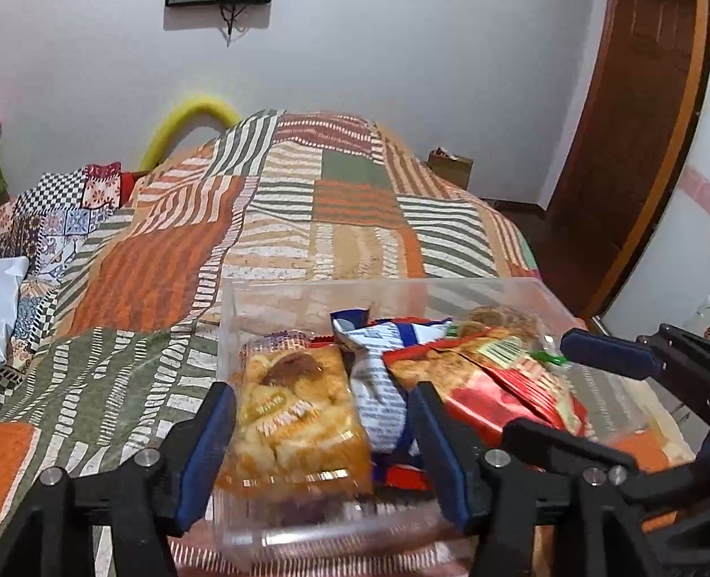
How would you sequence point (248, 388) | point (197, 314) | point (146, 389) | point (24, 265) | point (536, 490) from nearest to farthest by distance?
point (536, 490), point (248, 388), point (146, 389), point (197, 314), point (24, 265)

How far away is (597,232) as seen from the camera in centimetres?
170.9

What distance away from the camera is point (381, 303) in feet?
0.81

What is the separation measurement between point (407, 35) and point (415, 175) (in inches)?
44.74

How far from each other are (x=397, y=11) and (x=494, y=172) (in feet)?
3.62

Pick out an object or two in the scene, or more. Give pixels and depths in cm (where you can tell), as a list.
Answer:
- patchwork quilt [301, 217]: 40.0 cm
- wooden door [632, 120]
- blue-and-white pack [375, 383]: 15.2 cm
- clear plastic box [381, 290]

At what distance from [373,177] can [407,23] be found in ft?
3.98

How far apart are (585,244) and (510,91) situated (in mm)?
999

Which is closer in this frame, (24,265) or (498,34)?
(24,265)

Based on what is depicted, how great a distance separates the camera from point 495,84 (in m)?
1.50

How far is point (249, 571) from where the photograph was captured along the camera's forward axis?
0.13m

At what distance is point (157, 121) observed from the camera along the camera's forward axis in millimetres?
1153

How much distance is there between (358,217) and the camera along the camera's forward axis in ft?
1.37

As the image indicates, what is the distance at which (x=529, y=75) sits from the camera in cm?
150.6

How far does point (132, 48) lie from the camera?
910mm

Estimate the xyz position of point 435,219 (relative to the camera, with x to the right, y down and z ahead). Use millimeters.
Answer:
(105, -89, 442)

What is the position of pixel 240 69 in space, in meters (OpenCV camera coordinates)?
(-0.435, -0.877, 1.148)

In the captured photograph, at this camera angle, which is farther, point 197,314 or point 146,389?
point 197,314
